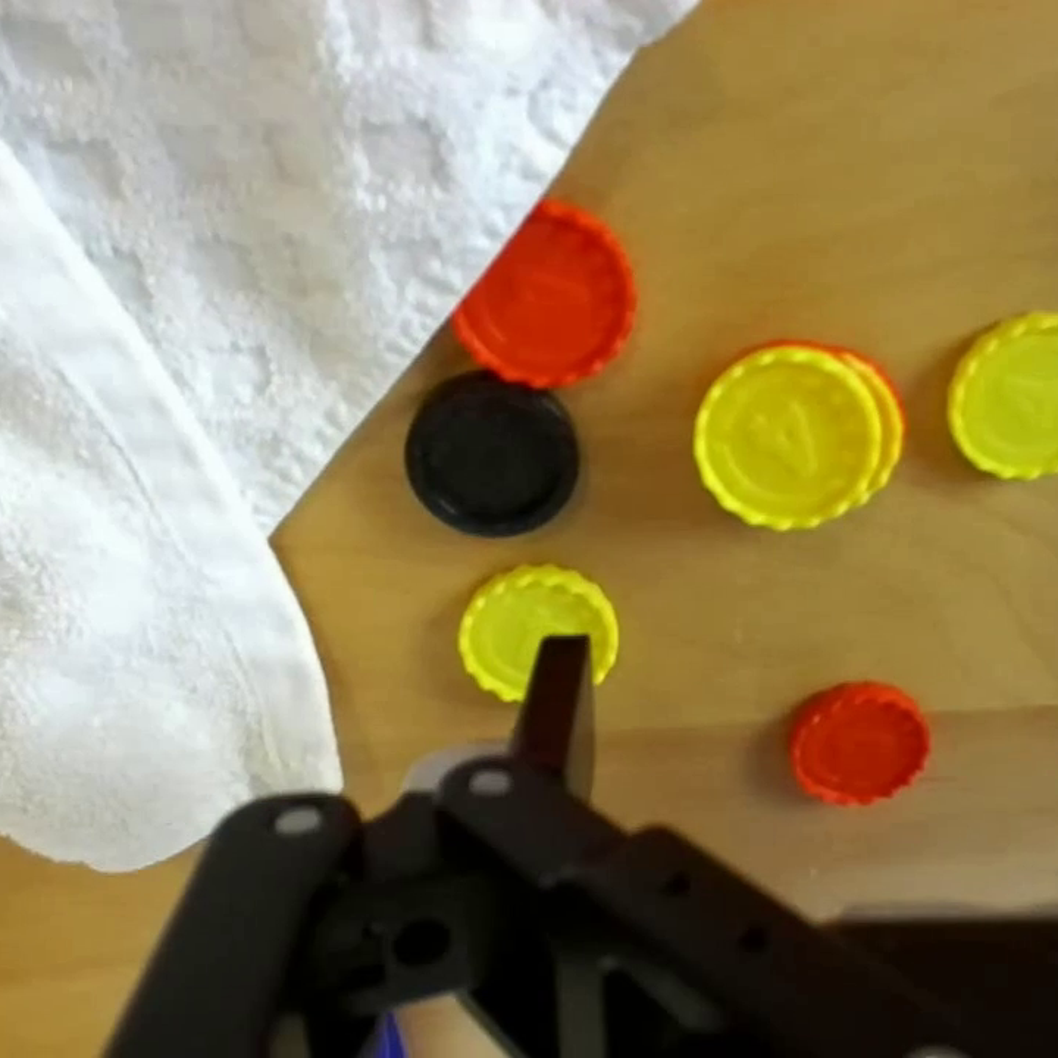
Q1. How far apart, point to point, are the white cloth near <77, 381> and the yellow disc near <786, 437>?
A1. 0.117 m

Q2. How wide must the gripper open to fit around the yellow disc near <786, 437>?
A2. 0.032 m

